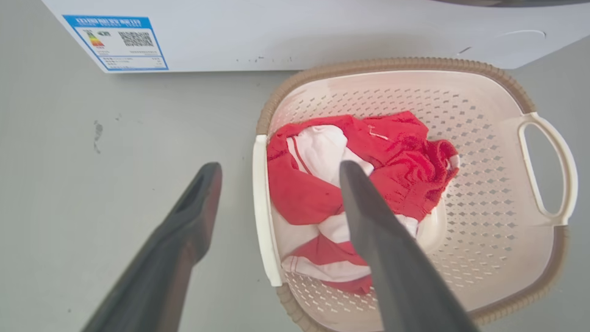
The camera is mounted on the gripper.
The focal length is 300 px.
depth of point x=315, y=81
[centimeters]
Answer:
27.9 cm.
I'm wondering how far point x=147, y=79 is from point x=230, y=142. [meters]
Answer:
0.139 m.
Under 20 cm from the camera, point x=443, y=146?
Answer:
No.
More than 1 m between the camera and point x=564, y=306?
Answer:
No.
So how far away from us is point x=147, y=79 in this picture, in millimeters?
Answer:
388 mm.
